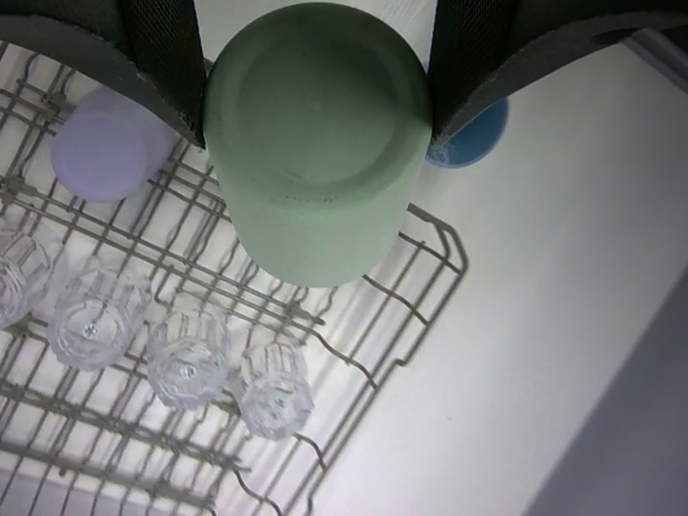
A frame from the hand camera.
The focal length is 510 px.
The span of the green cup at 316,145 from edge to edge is 0.06 m.
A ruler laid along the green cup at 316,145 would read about 0.09 m.
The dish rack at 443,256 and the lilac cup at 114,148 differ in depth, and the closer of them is the lilac cup.
